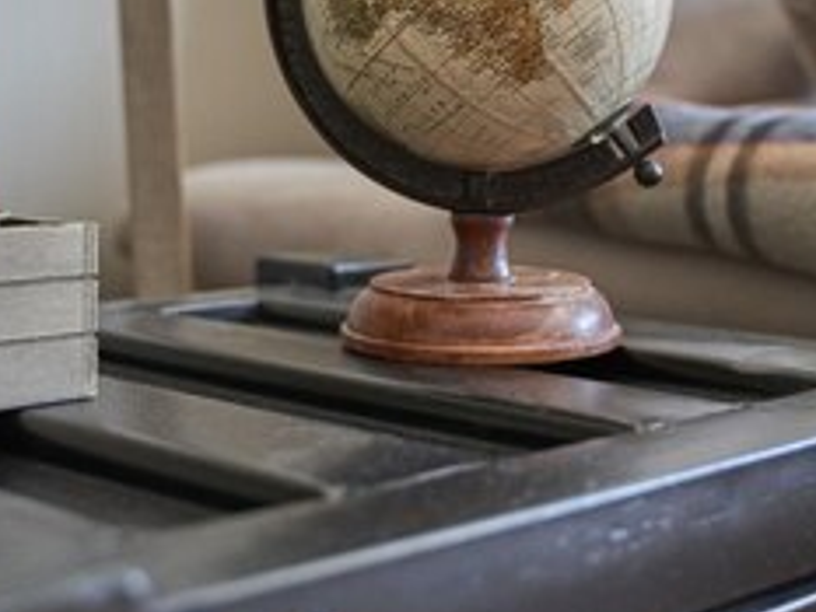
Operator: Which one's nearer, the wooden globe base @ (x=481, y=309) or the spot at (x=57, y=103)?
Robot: wooden globe base @ (x=481, y=309)
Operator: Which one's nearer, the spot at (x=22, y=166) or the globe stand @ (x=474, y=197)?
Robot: globe stand @ (x=474, y=197)
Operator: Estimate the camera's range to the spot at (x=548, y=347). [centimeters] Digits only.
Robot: 101.9
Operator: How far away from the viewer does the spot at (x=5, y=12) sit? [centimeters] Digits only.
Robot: 158.6
